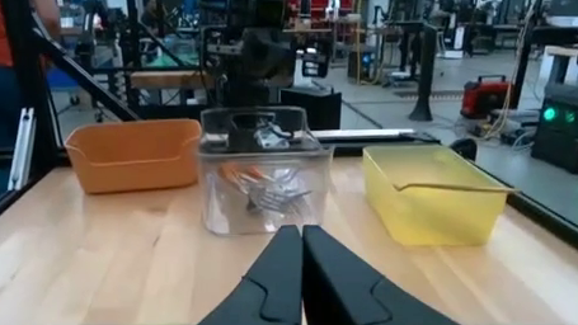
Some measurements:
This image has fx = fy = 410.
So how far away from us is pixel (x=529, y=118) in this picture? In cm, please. 394.4 centimetres
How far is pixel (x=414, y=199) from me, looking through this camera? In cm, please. 45.9 centimetres
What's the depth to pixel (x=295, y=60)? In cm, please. 55.4 centimetres
